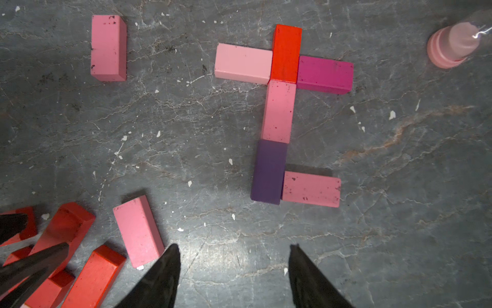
I'd like the real length of the purple block at (323, 75), please. About 6.0 centimeters
Tell me how far into the scene the light pink foot block at (135, 221) sits, measured from the camera. About 17.3 centimeters
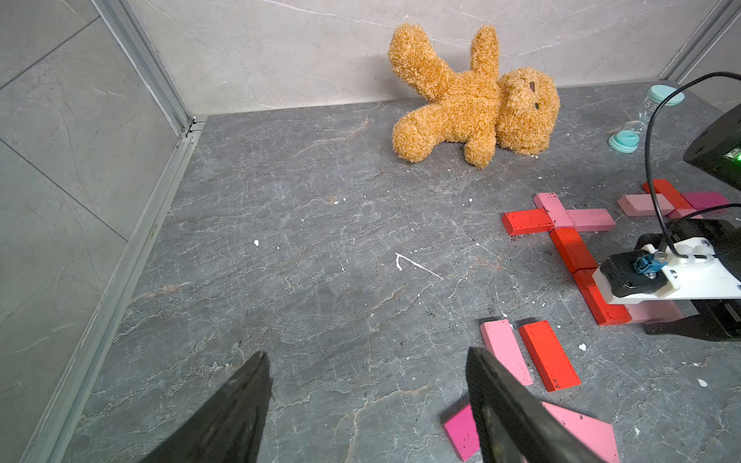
Tell me how far into the scene the light pink block at (546, 200) sits, measured from the camera. About 38.9 centimeters
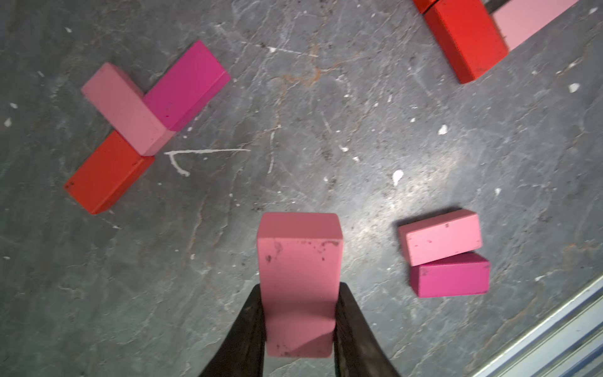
Tell me how far into the scene the pale pink block at (111, 92) sits, measured from the camera. About 15.4 centimeters
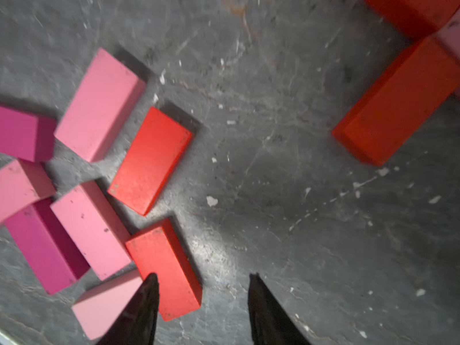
Tell me how far into the scene the small red painted rectangular block at (161, 140) sits, measured from the camera. About 11.9 centimeters
